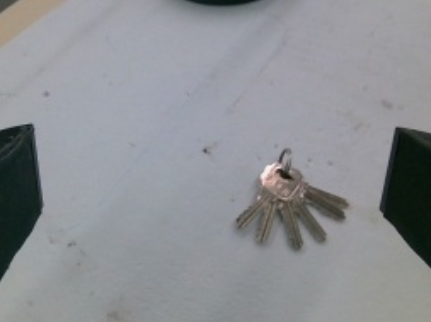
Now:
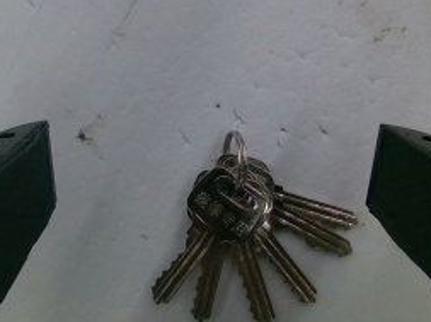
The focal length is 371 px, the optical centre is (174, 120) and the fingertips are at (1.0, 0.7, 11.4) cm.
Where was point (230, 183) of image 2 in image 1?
[283, 171]
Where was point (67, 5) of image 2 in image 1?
[205, 97]
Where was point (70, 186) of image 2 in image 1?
[195, 173]
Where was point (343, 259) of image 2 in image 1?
[341, 224]
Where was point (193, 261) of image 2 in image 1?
[259, 207]
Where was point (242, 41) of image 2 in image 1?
[290, 121]
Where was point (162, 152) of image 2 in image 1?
[246, 162]
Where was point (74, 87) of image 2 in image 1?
[204, 129]
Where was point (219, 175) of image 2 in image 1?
[277, 167]
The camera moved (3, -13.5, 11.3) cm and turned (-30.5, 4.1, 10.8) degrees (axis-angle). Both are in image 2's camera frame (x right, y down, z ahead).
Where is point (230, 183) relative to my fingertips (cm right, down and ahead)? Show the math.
Same point in image 1: (283, 171)
Lens distortion: small
With the camera's turn undone = (283, 171) rotated by (30.5, -4.1, -10.8) degrees = (251, -54)
Shift in y = -54 - 183 = -237 px
Pixels from centre = -54 - 120 = -174 px
Depth = (focal length * move down - pixels from centre * move ahead) / shift = (371 * (-13.5) - (-174) * 11.3) / (-237) = (-5008.5 - (-1966.2)) / (-237) = -3042.3 / (-237) = 12.8 cm
Right of the camera = (x - centre x) * depth / focal length = (230 - 174) * 12.8 / 371 = 1.9 cm
Down from the camera = (y - centre y) * depth / focal length = (183 - 120) * 12.8 / 371 = 2.2 cm
From the fingertips = (right, down, depth) - fingertips = (1.9, 2.2, 12.8) - (1.0, 0.7, 11.4) = (0.9, 1.5, 1.4) cm
Would closing now pinch that exact spot? maybe
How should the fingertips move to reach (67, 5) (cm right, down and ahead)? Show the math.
Same point in image 1: (205, 97)
Lens distortion: small
With the camera's turn undone = (205, 97) rotated by (30.5, -4.1, -10.8) degrees = (154, -133)
Shift in y = -133 - 5 = -138 px
Pixels from centre = -133 - 120 = -253 px
Depth = (focal length * move down - pixels from centre * move ahead) / shift = (371 * (-13.5) - (-253) * 11.3) / (-138) = (-5008.5 - (-2858.9)) / (-138) = -2149.6 / (-138) = 15.6 cm
Right of the camera = (x - centre x) * depth / focal length = (67 - 174) * 15.6 / 371 = -4.5 cm
Down from the camera = (y - centre y) * depth / focal length = (5 - 120) * 15.6 / 371 = -4.8 cm
From the fingertips = (right, down, depth) - fingertips = (-4.5, -4.8, 15.6) - (1.0, 0.7, 11.4) = (-5.5, -5.5, 4.2) cm
Would closing now pinch that exact spot? no
